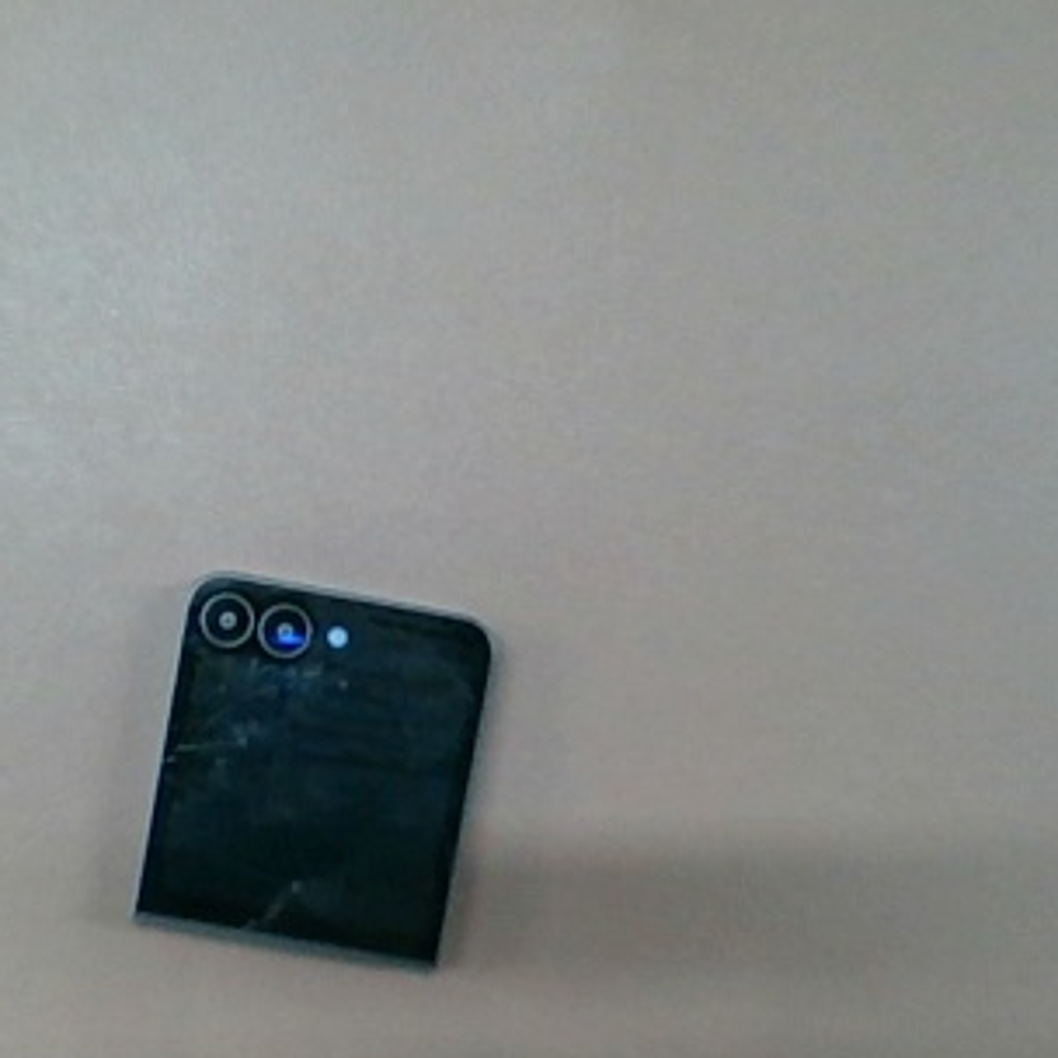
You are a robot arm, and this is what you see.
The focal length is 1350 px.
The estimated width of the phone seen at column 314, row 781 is seven centimetres.
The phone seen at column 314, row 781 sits thirty-one centimetres from the camera.
